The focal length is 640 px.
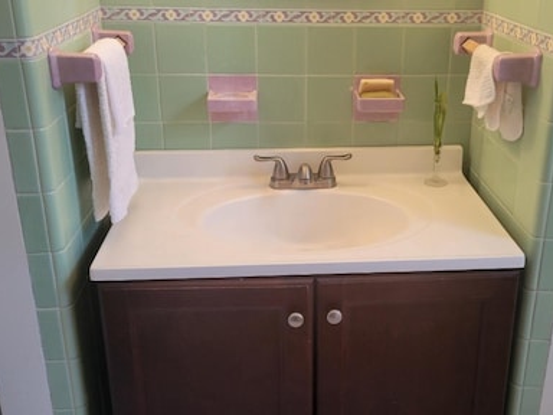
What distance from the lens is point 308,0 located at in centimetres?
157

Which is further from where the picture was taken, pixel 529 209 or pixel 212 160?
pixel 212 160

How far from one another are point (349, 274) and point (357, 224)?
1.16ft

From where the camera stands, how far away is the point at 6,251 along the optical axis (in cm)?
124

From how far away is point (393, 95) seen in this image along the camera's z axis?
1.62 metres

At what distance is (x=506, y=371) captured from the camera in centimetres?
137

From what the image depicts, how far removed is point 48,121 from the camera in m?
1.19

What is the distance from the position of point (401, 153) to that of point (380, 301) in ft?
1.78

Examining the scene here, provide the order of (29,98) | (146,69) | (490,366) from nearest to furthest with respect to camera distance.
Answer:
(29,98) < (490,366) < (146,69)

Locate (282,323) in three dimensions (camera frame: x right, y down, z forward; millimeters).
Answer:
(14, 238, 1310)

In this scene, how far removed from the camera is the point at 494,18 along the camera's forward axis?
1496 mm

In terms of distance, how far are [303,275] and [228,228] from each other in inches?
14.5

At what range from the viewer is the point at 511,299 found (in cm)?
131

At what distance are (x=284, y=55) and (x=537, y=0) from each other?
63 centimetres

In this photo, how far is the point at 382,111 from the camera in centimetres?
160

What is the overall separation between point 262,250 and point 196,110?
19.8 inches

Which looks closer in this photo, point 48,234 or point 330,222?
point 48,234

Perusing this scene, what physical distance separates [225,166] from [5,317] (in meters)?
0.65

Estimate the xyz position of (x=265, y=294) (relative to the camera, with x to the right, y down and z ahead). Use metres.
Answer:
(-0.02, 0.17, 1.28)

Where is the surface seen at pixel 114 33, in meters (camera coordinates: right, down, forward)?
(-0.37, -0.40, 1.52)

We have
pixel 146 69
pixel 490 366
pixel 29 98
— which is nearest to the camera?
pixel 29 98

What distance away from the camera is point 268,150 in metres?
1.70

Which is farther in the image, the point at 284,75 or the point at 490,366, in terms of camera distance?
the point at 284,75
